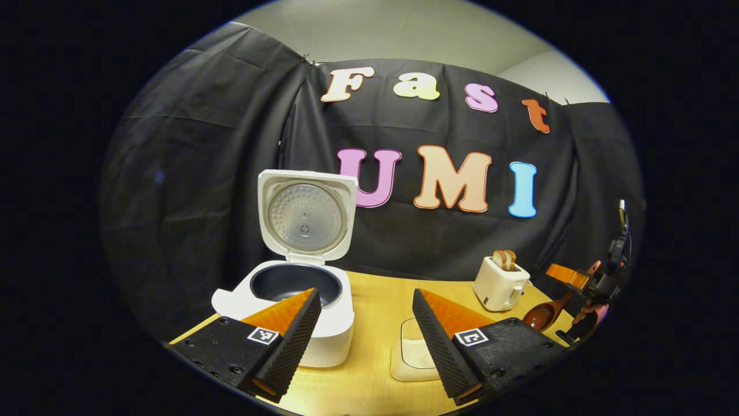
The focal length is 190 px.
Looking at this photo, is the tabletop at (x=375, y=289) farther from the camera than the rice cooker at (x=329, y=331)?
yep
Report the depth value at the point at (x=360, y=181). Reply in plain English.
Seen from the camera, the point at (x=360, y=181) lies at a depth of 829mm.
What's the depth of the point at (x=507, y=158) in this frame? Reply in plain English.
The z-distance from the camera to the point at (x=507, y=158) is 629mm.
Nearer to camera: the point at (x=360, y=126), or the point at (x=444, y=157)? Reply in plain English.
Measured from the camera, the closer of the point at (x=360, y=126) and the point at (x=444, y=157) is the point at (x=444, y=157).
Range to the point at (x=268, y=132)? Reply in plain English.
The camera is separated from the point at (x=268, y=132) by 712mm.
